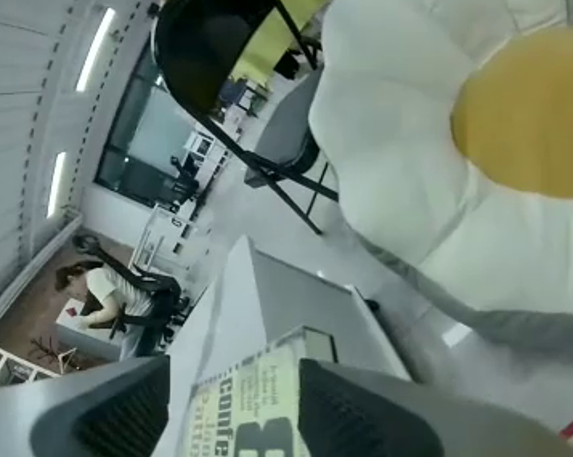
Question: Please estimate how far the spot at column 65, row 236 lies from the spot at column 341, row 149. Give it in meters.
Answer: ~5.525 m

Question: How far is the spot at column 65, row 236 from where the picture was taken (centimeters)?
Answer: Around 365.4 cm.

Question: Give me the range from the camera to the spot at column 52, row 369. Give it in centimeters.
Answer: The depth is 212.1 cm.

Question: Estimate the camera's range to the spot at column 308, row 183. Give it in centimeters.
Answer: Around 59.0 cm.

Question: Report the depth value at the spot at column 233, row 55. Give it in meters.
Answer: Looks like 0.462 m.

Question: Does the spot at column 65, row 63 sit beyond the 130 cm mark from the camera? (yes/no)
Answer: Yes.

